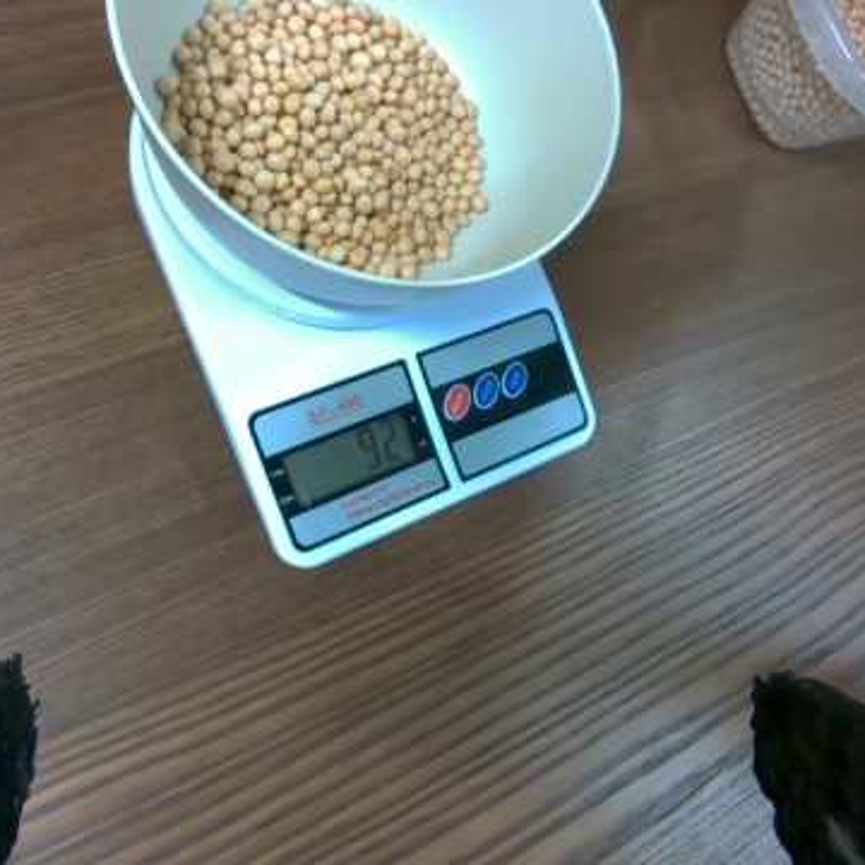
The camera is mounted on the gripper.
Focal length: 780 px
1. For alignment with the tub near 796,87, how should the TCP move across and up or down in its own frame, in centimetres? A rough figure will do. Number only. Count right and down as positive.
[+19, -6]
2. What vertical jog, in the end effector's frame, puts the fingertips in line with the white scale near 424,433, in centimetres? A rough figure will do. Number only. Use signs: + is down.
+7
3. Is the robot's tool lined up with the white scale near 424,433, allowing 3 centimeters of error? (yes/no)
No
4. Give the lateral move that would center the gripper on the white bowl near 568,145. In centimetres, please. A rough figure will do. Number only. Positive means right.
+6
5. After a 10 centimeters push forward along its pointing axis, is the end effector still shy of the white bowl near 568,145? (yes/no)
Yes
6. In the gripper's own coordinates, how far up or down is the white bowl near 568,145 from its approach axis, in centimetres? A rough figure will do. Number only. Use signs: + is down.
-4
